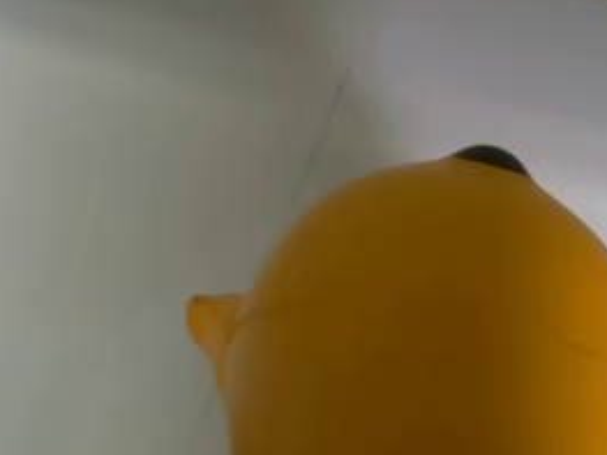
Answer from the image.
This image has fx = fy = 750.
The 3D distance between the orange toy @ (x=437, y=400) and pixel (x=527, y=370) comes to 1.0 centimeters.
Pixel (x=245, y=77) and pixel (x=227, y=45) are 1.4 centimeters apart.
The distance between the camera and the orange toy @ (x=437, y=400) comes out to 6.9 centimeters.
